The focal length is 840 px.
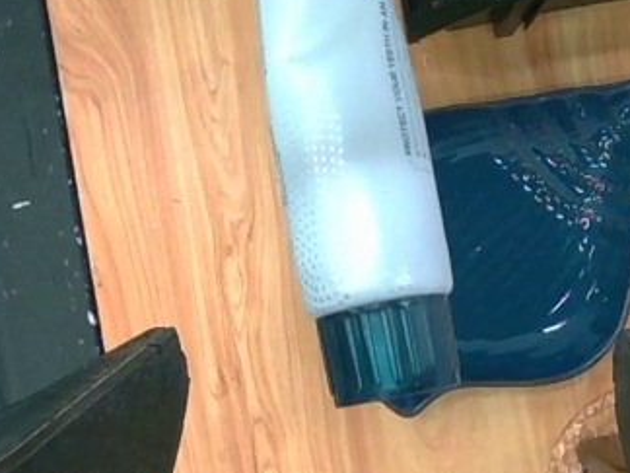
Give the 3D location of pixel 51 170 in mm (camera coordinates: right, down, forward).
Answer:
(-140, -35, 466)

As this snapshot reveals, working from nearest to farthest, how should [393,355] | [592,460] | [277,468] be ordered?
1. [393,355]
2. [592,460]
3. [277,468]

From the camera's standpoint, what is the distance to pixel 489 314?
0.433 meters

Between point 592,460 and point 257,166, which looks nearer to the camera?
point 592,460

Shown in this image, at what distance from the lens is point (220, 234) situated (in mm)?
463

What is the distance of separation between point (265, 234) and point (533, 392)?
171mm

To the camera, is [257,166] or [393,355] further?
[257,166]

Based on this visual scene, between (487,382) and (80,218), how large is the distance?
0.770 feet

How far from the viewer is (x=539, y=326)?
0.428 metres

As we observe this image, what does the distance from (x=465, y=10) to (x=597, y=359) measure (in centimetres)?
19.0

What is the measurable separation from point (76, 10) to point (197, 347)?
0.640 feet

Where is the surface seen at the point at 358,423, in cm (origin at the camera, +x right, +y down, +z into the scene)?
(2.5, 10.2, 45.4)

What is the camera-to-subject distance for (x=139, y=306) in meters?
0.462

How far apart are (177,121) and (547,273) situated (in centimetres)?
21.6

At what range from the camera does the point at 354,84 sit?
0.540ft

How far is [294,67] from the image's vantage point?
168 mm

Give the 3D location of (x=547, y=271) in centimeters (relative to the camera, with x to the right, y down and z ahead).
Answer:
(12.4, 1.9, 43.1)

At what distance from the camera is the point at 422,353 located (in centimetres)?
15.9

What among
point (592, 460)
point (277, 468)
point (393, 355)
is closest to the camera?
point (393, 355)

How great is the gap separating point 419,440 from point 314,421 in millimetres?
58

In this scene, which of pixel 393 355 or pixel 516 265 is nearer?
pixel 393 355

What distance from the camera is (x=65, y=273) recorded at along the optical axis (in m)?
0.462

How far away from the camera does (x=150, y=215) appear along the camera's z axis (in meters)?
0.465
